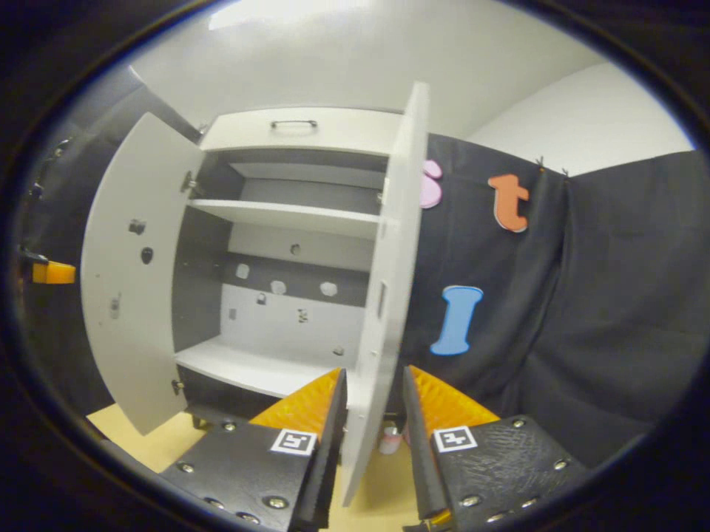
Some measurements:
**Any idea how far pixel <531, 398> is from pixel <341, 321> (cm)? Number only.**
95.5

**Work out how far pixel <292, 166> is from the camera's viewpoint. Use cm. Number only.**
56.6

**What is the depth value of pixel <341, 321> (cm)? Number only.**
69.6

